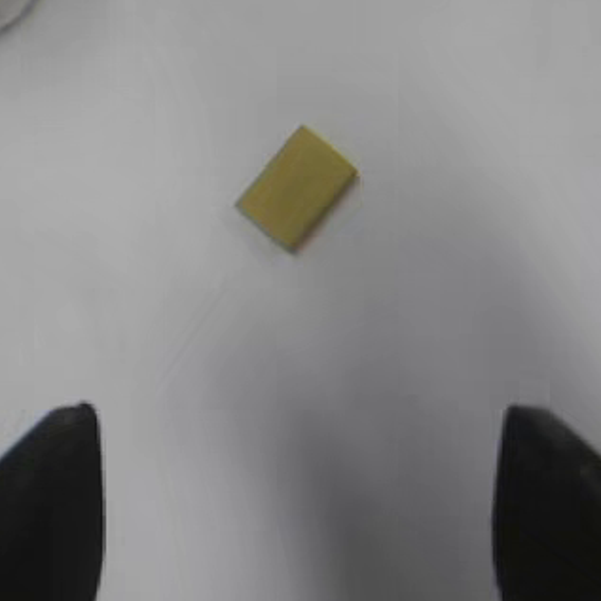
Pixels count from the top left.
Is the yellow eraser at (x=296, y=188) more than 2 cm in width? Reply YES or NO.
YES
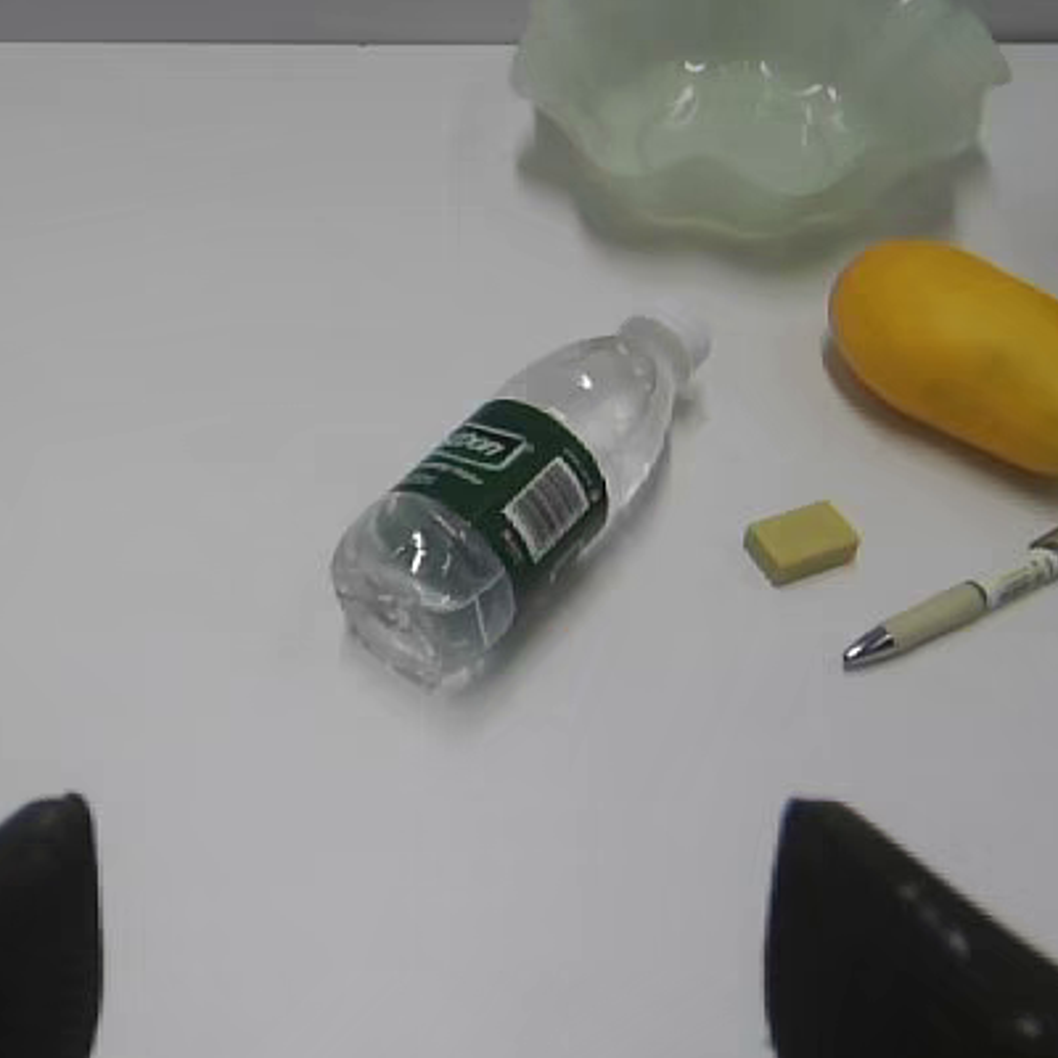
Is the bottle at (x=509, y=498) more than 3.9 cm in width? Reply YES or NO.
YES
